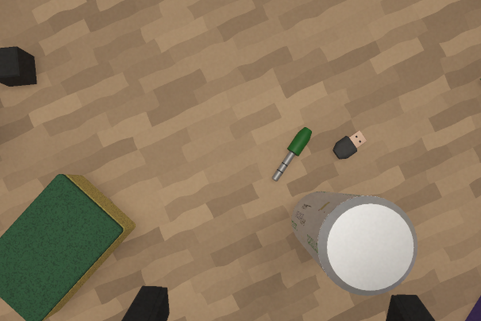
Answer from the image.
1. What's the planar correction from the current tool axis to the plug at (348, 145)? Don't use digits.
right: seventy-one millimetres, up: eleven millimetres
2. how far left-right is the can at (356, 240) relative to the hand
Don't use digits.
right: forty-three millimetres
3. Is the target, the sponge at (58, 246), left or right of where the fingers are?
left
